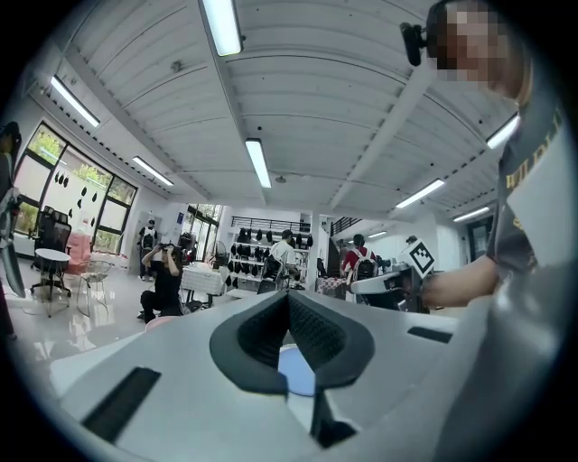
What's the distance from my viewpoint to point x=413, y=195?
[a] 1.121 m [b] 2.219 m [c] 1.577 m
b
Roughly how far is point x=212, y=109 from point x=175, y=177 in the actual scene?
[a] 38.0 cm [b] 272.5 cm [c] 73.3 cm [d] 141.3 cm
b
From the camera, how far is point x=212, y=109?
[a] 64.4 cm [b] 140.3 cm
b
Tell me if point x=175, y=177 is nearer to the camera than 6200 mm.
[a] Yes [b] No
a
